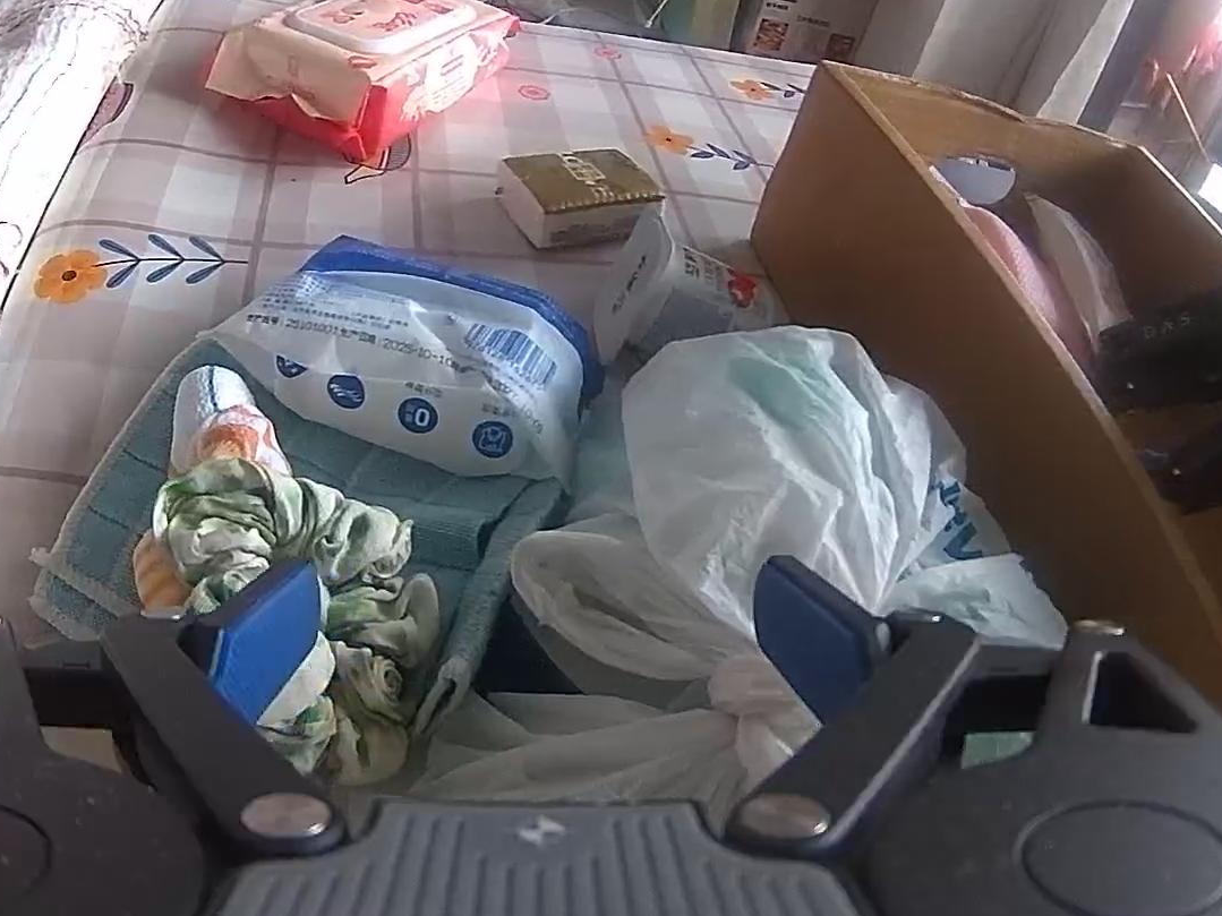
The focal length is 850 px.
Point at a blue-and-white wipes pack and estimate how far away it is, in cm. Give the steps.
Location: (456, 369)
Edges: (255, 299), (581, 412)
Size in pixels = sqrt((581 - 255)**2 + (412 - 299)**2) = 345 px
True size ~ 12.7 cm
Distance from the camera = focal length * true size / size in pixels = 850 * 12.7 / 345 = 31.3 cm
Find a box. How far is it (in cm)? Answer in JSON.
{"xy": [865, 247], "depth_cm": 36.8}
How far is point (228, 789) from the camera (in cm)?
6.2
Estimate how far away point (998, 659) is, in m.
0.09
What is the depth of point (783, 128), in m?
0.60
